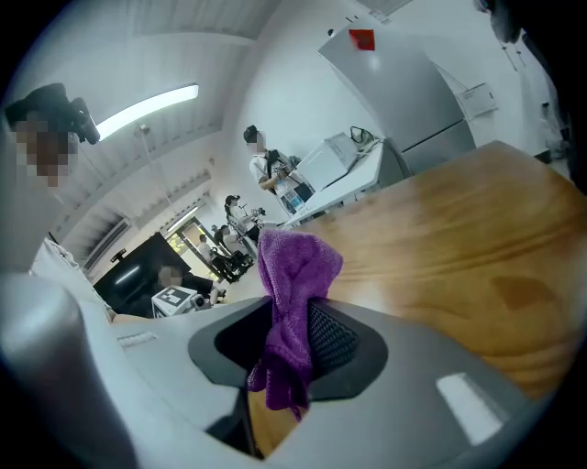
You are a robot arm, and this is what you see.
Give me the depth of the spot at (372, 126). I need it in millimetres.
1144 mm.

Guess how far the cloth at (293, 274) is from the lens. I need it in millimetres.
99 mm.

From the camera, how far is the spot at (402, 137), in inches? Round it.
26 in.

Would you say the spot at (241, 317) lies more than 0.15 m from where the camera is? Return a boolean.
False

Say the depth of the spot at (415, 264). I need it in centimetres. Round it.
16 cm.

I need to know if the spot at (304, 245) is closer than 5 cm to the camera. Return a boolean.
False

